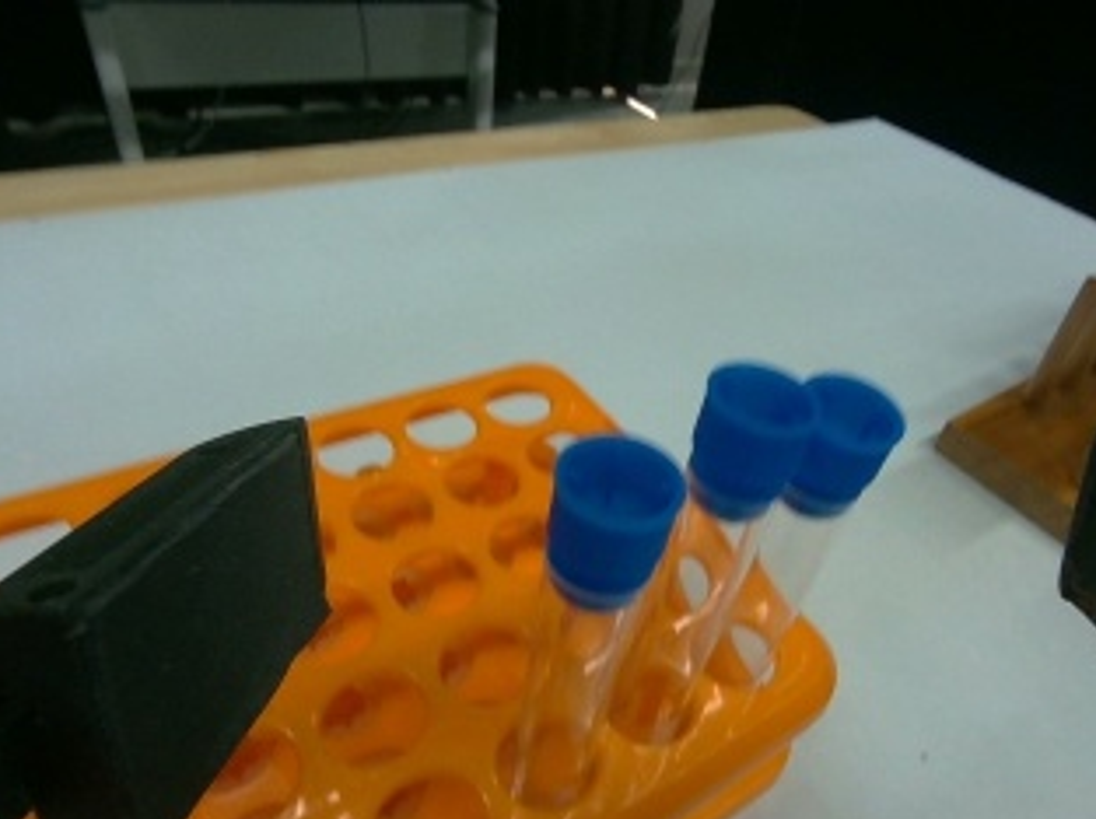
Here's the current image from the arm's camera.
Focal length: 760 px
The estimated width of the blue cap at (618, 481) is 0.6in.
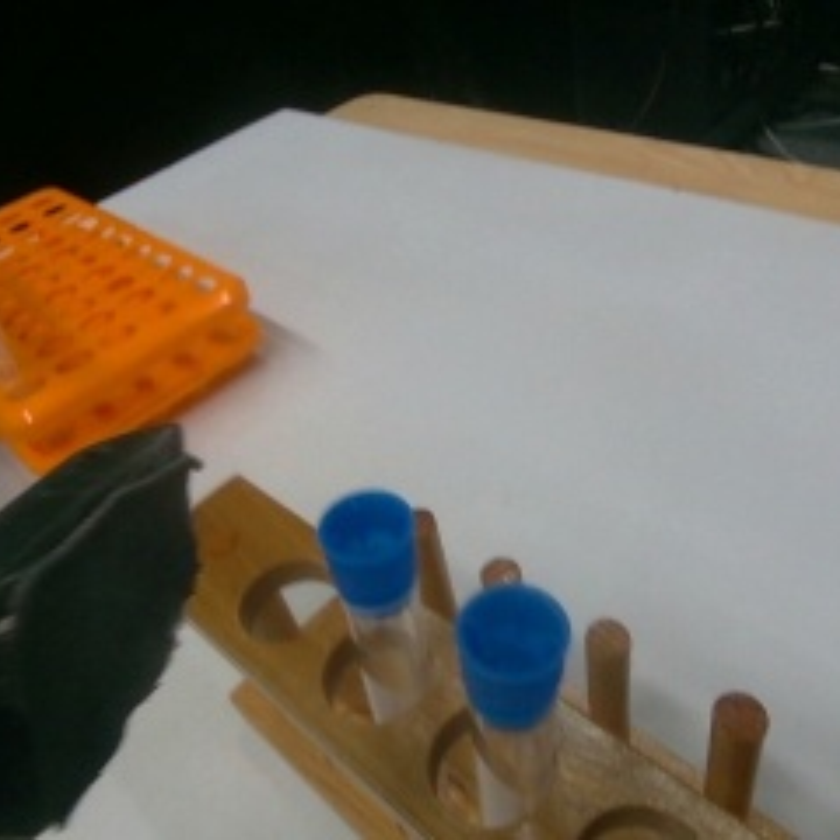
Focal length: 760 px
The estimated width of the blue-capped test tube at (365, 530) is 0.5in.
